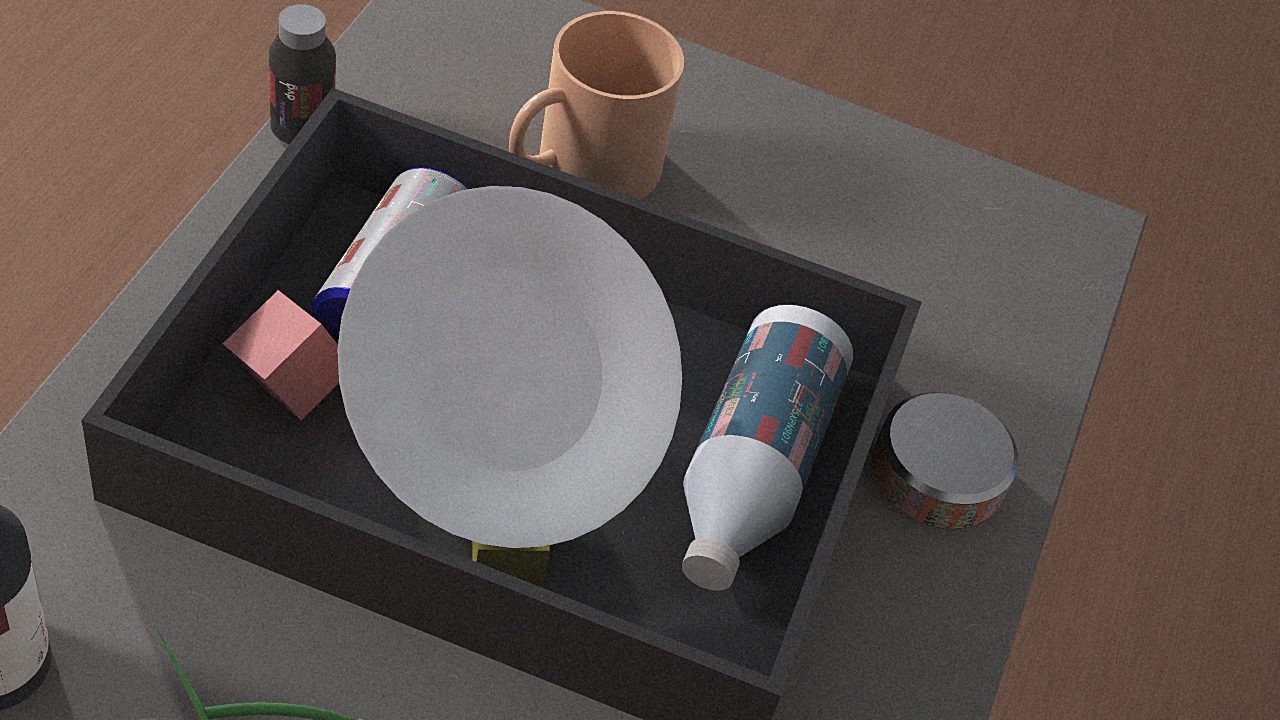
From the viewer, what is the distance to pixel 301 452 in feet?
3.476

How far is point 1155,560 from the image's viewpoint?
84.39 inches

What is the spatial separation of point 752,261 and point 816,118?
0.232 metres

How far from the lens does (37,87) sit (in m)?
2.383

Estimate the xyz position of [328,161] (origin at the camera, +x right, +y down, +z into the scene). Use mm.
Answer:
(-204, -130, 1176)

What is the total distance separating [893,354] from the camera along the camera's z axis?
42.42 inches

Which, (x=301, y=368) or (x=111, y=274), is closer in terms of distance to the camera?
(x=301, y=368)

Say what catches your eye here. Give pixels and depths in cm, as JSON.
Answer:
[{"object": "mug", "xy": [602, 121], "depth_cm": 116.9}, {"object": "bottle", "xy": [762, 438], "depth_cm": 102.9}]

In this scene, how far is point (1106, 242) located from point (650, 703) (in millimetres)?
522

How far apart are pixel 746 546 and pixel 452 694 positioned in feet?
0.602

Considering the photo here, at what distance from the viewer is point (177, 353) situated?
1.042 metres

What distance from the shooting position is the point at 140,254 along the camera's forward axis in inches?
87.58

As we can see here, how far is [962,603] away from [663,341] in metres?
0.235

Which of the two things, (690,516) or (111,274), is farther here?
(111,274)

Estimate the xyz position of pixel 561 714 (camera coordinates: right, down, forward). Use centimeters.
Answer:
(-4.3, 19.3, 97.7)

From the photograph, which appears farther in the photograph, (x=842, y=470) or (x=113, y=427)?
(x=842, y=470)

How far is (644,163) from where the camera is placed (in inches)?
47.56

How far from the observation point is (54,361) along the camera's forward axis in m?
2.102
